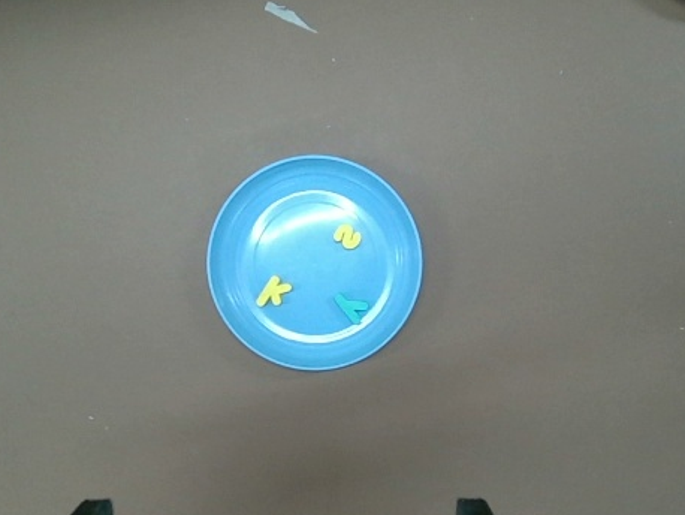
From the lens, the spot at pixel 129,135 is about 552 millimeters away.
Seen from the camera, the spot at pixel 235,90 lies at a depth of 556 millimeters.
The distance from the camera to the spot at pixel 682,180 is 573 millimeters.
